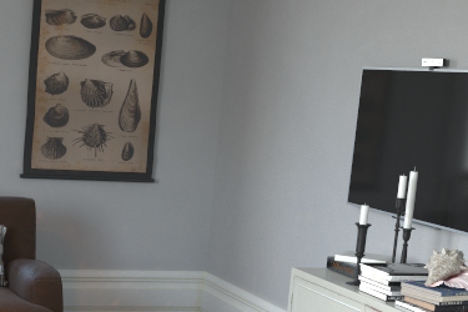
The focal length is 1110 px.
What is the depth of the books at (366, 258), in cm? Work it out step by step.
Edges: (328, 258), (391, 258)
True size: about 25.0 cm
Apparent size = 391 - 328 = 63 px
Distance = focal length * true size / apparent size = 1110 * 25.0 / 63 = 440.5 cm
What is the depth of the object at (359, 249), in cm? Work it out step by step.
Edges: (367, 205), (351, 284)
True size: about 30.1 cm
Apparent size = sqrt((367 - 351)^2 + (284 - 205)^2) = 81 px
Distance = focal length * true size / apparent size = 1110 * 30.1 / 81 = 412.5 cm
